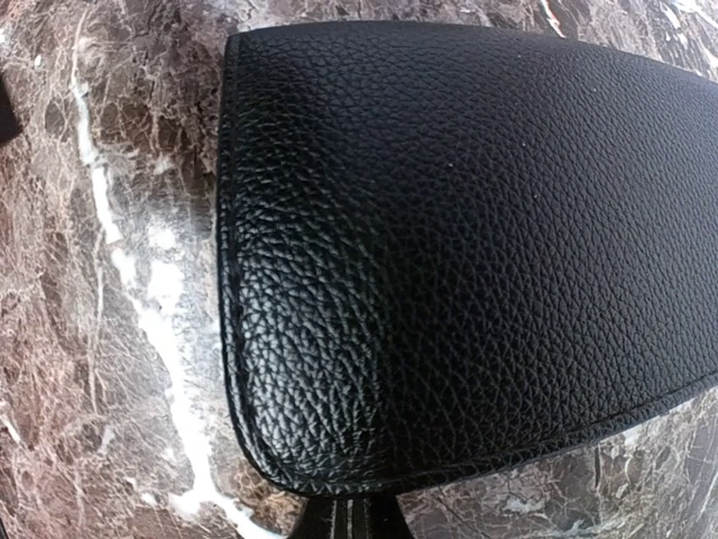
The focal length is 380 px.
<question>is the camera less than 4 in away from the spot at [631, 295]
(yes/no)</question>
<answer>Yes.</answer>
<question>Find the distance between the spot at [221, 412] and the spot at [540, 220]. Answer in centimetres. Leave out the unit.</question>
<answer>9.1</answer>
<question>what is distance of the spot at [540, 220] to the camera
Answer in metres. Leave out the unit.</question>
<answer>0.066</answer>
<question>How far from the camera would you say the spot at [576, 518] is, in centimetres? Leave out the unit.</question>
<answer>10.3</answer>
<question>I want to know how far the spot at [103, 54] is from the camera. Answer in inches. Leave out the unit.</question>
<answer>3.8</answer>
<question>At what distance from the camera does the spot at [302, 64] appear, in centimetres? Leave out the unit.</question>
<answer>6.9</answer>
